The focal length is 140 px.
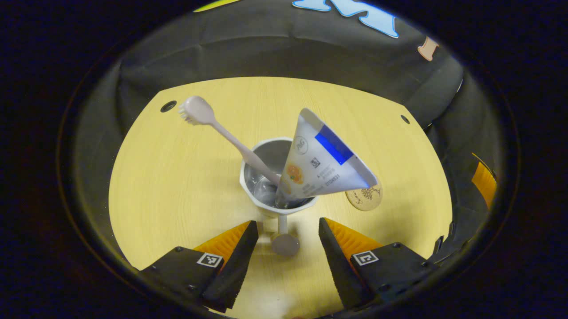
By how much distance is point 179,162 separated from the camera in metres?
0.198

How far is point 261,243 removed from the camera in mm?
157

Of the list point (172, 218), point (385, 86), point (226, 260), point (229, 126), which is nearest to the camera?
point (226, 260)

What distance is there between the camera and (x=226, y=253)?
0.075 m

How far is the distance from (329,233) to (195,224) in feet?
0.571

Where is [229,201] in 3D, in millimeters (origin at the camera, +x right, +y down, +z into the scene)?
(-76, 62, 180)

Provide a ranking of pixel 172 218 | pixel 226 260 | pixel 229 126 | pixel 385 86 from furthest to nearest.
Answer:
pixel 385 86
pixel 229 126
pixel 172 218
pixel 226 260

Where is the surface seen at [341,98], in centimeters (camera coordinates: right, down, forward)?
(16.4, -21.2, 35.0)

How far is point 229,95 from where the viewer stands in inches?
12.00

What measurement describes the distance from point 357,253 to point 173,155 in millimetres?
301

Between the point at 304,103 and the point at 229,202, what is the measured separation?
293 millimetres

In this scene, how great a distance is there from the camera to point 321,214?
0.607 ft

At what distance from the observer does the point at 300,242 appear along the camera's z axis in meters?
0.162

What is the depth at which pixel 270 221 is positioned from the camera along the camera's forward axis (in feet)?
0.572

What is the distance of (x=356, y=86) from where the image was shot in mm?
406

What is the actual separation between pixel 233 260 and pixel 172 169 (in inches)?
8.28

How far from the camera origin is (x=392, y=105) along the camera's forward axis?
0.398m

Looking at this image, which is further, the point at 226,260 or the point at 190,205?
the point at 190,205

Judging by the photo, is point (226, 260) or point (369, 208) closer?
point (226, 260)

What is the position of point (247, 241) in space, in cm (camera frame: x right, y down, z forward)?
(-3.3, 7.9, 10.5)

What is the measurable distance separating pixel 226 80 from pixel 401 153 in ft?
1.850

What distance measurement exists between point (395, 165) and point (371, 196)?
0.405ft

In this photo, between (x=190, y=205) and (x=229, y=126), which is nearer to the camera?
(x=190, y=205)
